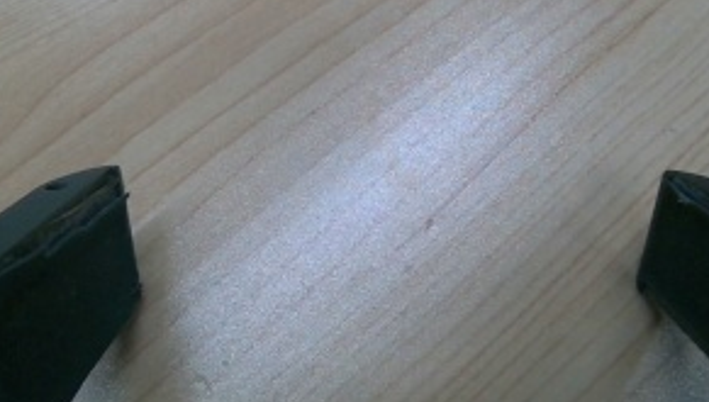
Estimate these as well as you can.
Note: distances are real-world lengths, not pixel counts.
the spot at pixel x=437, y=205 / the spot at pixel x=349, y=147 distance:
2 centimeters
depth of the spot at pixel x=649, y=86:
12 centimeters
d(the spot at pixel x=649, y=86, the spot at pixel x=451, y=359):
8 centimeters
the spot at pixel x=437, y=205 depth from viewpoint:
11 centimeters
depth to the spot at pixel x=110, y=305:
8 centimeters
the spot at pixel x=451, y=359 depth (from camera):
10 centimeters
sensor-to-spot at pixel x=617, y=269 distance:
10 centimeters
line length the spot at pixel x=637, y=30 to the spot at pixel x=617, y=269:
6 centimeters
